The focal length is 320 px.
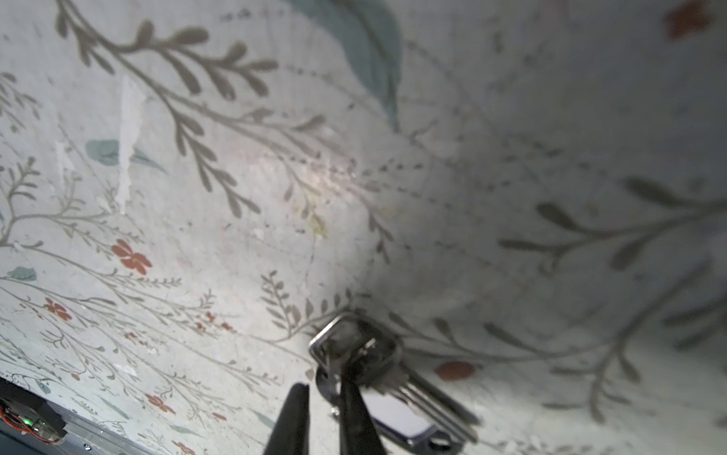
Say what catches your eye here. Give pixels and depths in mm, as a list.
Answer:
- floral worktop (230, 160): 66 mm
- white-windowed tag (394, 417): 107 mm

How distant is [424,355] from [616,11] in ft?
0.239

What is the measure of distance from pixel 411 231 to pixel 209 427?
6.94 inches

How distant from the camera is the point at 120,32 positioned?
0.055 meters

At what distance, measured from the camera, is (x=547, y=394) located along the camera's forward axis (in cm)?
8.4

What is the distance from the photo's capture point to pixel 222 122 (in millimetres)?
61

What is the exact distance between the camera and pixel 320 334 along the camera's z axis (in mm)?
92

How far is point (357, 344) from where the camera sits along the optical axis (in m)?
0.089

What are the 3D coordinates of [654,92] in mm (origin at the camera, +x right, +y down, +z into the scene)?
(36, -16, 45)

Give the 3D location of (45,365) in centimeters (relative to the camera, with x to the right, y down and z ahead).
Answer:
(-22.4, 9.1, 20.3)

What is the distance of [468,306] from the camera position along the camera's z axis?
0.073 metres

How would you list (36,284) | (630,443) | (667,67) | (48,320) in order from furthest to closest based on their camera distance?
(48,320) > (36,284) > (630,443) > (667,67)

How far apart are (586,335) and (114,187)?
0.116 metres

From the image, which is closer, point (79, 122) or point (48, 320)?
point (79, 122)

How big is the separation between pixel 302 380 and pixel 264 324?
27 mm

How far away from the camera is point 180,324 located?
0.114 metres

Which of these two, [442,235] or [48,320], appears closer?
[442,235]

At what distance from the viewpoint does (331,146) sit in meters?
0.059
